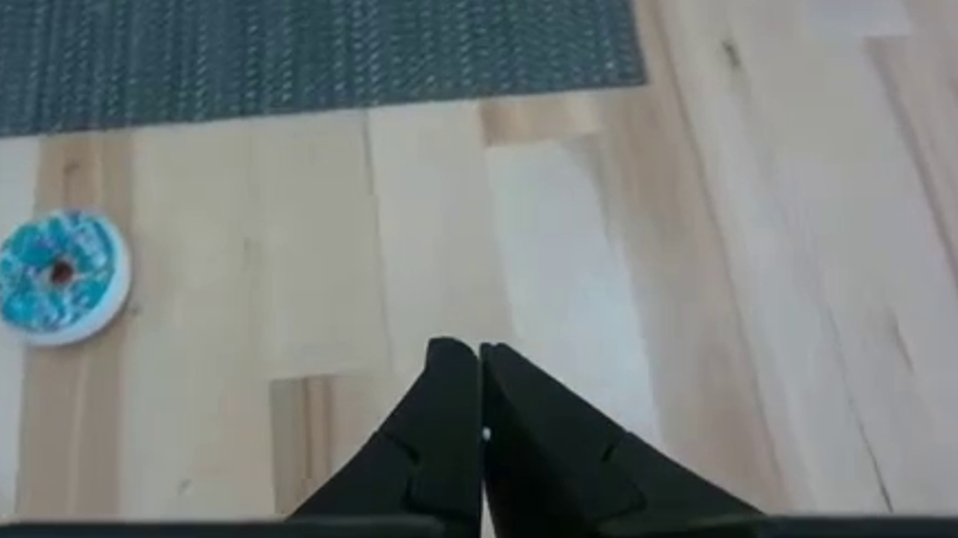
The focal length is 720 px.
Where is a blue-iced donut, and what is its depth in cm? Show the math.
Position in the image: (62, 277)
Edges: (60, 211), (60, 343)
Apparent size = 343 - 211 = 132 px
Actual size: about 4.7 cm
Depth = focal length * actual size / apparent size = 720 * 4.7 / 132 = 25.6 cm
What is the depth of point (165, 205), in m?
0.273
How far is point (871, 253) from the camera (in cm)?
25.2
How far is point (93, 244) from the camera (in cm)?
25.3
